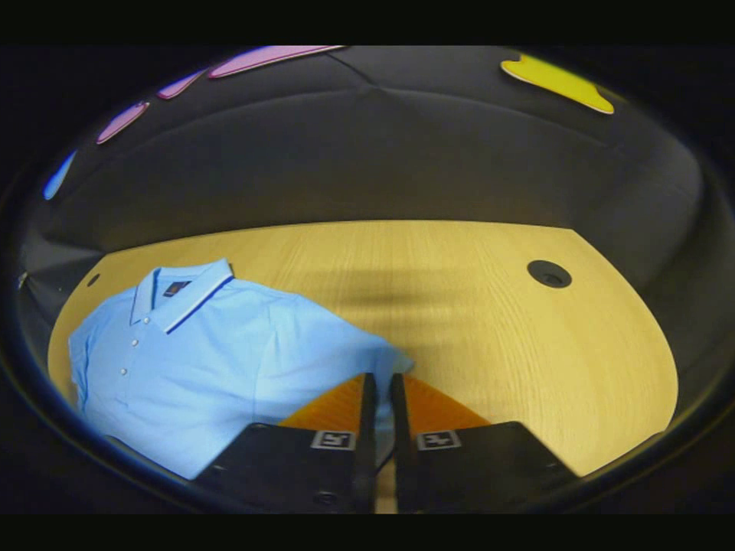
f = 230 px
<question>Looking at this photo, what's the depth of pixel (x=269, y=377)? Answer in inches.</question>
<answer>approx. 5.5 inches</answer>
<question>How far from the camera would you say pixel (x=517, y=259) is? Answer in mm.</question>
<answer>approx. 235 millimeters</answer>
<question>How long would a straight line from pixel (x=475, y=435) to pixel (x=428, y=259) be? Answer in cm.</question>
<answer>approx. 20.8 centimeters</answer>
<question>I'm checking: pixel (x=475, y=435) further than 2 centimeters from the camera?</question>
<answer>yes</answer>
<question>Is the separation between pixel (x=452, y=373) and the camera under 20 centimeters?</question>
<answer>yes</answer>
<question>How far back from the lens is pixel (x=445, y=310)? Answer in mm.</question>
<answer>approx. 186 millimeters</answer>
